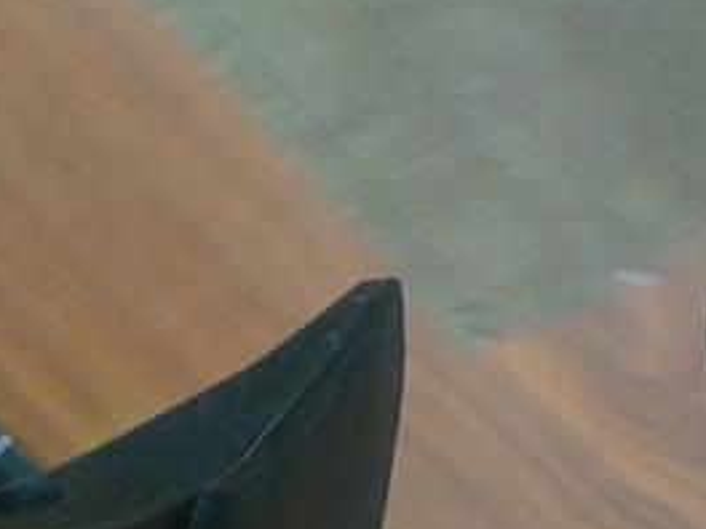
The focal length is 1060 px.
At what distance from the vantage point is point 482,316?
0.257 m

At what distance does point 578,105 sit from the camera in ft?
0.719

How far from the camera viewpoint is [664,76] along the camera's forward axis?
0.210 metres

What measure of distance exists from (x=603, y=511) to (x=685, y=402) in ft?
0.147

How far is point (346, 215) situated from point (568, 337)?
0.200 feet

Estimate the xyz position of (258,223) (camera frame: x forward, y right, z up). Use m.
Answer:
(0.260, -0.022, 0.010)

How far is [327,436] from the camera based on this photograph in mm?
107

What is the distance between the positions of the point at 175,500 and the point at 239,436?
0.055 ft

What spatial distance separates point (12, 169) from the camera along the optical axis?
0.893 ft

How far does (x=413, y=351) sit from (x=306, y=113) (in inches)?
2.67

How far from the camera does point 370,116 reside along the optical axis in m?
0.235

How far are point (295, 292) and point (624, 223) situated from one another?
0.084m

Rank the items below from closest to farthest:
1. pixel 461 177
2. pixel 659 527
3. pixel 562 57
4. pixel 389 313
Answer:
pixel 389 313 → pixel 562 57 → pixel 461 177 → pixel 659 527

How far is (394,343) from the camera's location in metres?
0.147

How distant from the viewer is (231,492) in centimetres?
8.1

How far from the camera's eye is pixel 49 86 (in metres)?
0.256

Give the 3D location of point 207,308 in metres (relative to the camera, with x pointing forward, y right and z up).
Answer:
(0.280, -0.036, -0.011)

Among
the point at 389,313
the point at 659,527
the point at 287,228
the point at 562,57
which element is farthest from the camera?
the point at 659,527

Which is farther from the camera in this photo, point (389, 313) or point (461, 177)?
point (461, 177)

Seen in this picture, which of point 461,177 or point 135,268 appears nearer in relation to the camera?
point 461,177

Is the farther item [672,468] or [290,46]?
[672,468]

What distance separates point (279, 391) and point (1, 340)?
218 mm

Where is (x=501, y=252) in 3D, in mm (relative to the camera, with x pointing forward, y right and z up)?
(245, 35, 3)
